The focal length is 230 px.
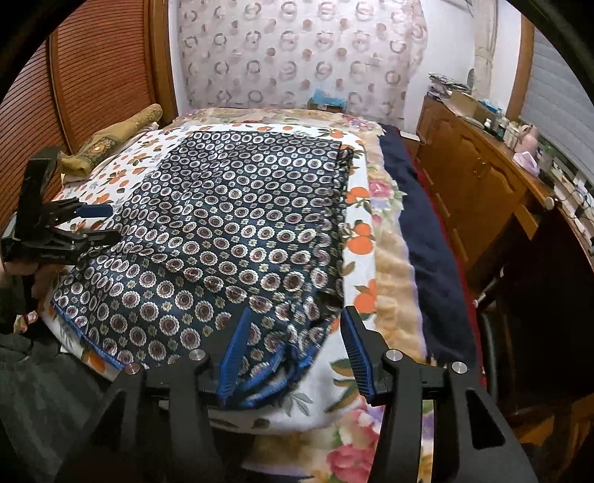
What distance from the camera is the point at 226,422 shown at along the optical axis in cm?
11.1

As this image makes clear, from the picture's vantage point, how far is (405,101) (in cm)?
152.7

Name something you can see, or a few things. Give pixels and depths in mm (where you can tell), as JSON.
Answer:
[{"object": "dark blue blanket", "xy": [419, 223], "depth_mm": 591}, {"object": "blue hem", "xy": [267, 394]}, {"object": "wooden cabinet", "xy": [475, 167], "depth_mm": 914}, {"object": "folded mustard cloth", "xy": [111, 137]}, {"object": "slatted wooden door", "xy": [92, 74]}]

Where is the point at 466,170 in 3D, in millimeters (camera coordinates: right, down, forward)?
(1017, -460, 994)

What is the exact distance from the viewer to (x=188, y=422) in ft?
0.14

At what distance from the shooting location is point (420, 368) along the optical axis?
0.06m

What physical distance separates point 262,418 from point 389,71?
2.19 m

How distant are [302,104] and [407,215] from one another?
1.58 metres

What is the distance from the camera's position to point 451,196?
1.15 meters

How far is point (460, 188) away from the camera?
41.64 inches

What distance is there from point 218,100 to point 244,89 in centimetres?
24.8

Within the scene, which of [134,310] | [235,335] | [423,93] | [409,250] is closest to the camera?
[235,335]

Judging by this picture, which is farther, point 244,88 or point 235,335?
point 244,88

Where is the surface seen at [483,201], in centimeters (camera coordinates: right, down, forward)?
(98.2, -24.8, 85.5)

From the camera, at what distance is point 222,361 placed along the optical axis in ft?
0.24

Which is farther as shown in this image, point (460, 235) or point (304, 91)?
point (304, 91)

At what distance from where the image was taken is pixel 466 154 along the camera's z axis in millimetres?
986

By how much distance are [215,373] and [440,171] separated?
1.70 metres
